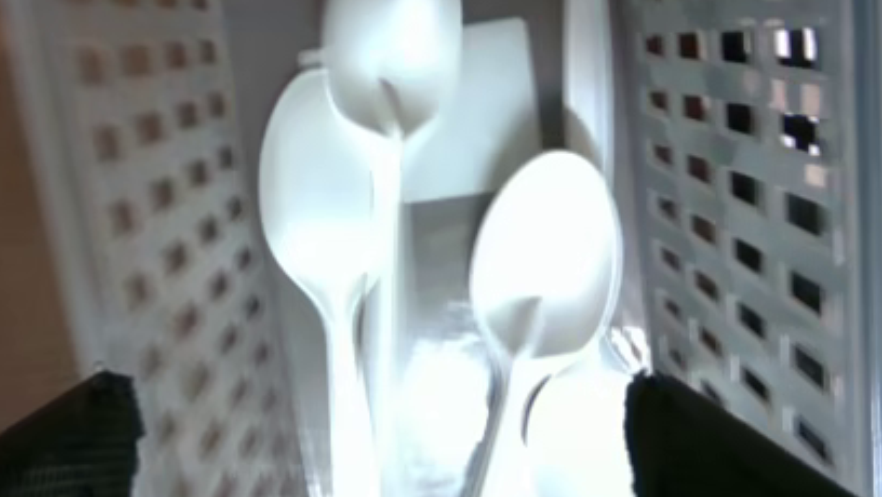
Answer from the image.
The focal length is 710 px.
Q1. Is the white spoon at (392, 20) less than 200 mm from the gripper's fingertips? Return JSON.
A1. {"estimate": true}

